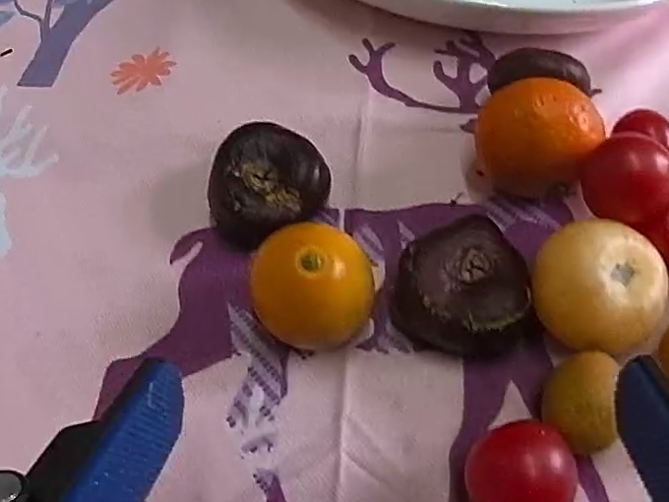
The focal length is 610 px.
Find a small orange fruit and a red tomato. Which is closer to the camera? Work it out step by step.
Small orange fruit: at (540, 127), depth ≈ 19.1 cm
Red tomato: at (523, 465), depth ≈ 13.8 cm
Compare the depths: 13.8 < 19.1
Answer: red tomato
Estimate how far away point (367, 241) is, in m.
0.207
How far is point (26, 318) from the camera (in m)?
0.182
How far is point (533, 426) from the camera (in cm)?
14.6
